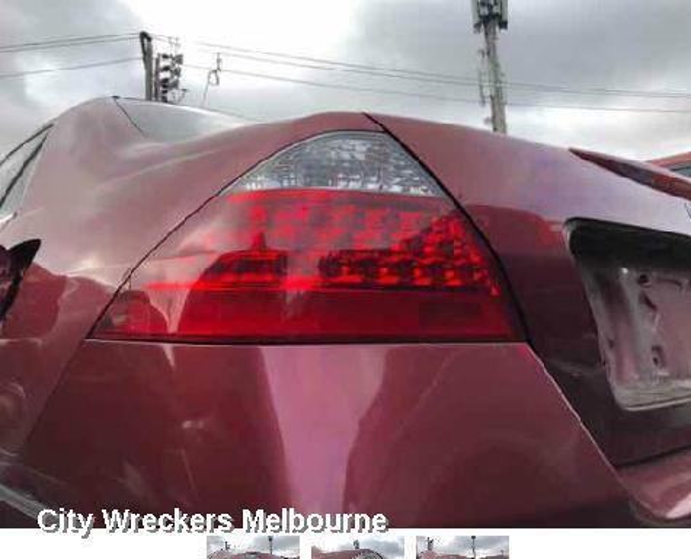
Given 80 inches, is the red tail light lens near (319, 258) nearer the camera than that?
yes
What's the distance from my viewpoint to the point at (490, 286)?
44 inches
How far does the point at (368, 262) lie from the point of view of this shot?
44 inches
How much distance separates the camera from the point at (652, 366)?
46 inches
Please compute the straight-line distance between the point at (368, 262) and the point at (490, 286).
5 inches
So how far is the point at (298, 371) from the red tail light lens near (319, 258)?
4 inches
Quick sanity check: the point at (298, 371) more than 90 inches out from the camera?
no
